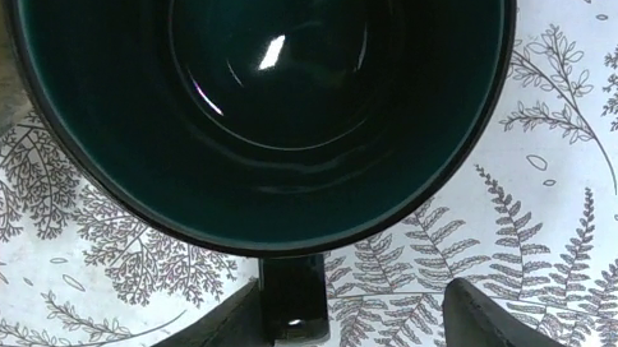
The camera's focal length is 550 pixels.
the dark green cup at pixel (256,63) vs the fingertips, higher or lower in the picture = Higher
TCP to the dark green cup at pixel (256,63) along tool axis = 6.3cm
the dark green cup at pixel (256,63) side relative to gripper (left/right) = Left
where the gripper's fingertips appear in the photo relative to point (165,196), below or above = Below
